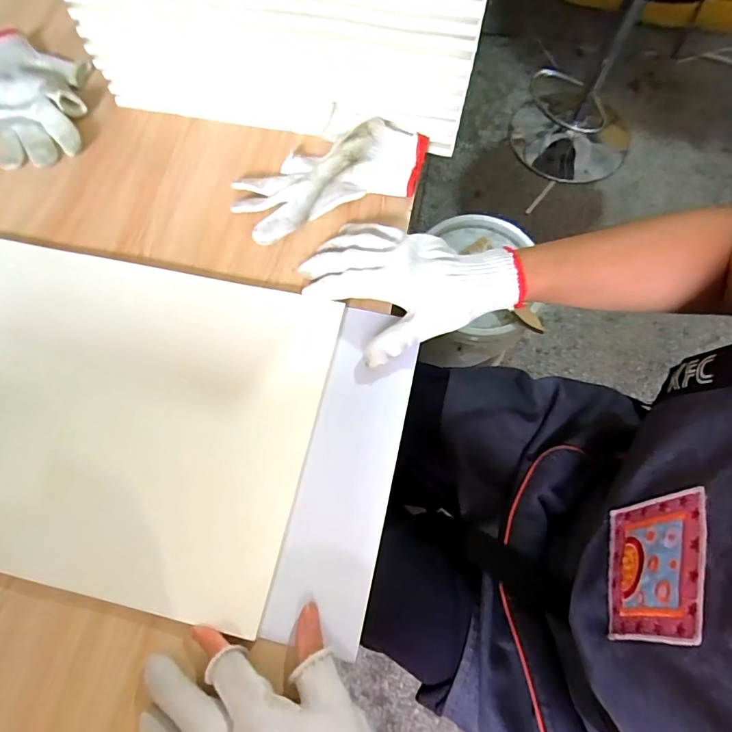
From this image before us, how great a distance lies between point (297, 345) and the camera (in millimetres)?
379

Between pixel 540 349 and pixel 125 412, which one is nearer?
pixel 125 412

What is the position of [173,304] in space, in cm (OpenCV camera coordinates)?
(-16.7, -5.3, 38.6)

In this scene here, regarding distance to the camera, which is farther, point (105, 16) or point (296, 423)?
point (105, 16)

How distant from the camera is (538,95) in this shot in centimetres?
152.6

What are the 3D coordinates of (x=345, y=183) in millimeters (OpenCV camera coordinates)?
(-20, -178, 436)

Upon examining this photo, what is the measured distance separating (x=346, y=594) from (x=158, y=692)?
5.14 inches

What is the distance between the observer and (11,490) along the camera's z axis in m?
0.337

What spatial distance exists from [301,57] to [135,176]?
0.208 meters

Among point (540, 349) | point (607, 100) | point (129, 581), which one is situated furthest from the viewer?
point (607, 100)

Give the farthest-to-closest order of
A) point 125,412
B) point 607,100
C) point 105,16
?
point 607,100 > point 105,16 > point 125,412

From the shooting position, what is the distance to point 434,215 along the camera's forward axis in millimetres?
1455

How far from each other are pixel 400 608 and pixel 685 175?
1.645 meters

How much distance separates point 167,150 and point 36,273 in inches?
7.24

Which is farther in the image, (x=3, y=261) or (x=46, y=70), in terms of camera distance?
(x=46, y=70)

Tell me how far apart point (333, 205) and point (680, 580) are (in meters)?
0.385

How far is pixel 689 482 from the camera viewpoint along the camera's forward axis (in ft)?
0.846

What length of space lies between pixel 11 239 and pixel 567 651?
0.626 metres

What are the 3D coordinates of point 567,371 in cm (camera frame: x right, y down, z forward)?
(56.0, 1.4, 123.8)

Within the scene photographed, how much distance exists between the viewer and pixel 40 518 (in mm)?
330

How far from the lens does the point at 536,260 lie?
352mm

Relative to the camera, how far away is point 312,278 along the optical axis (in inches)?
15.56

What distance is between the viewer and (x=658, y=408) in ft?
1.051
